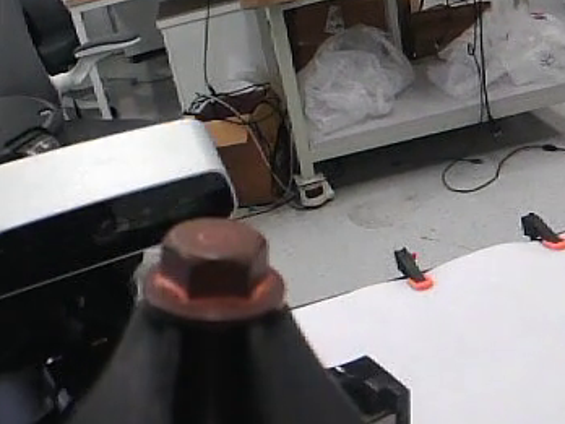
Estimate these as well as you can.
Along the camera's viewing axis, the spot at pixel [502, 233] is 2.41 m out.
The z-distance from the camera to the spot at pixel [184, 182] is 0.18 m.
As far as I can tell, the spot at pixel [393, 25] is 3.14 m from the camera.
Between the spot at pixel [393, 25] and the spot at pixel [17, 108], the distance is 3.03 m.
Between the spot at pixel [276, 88] and the spot at pixel [17, 108], the one more in the foreground is the spot at pixel [17, 108].
The distance from the camera to the spot at pixel [533, 156] is 2.80 m.
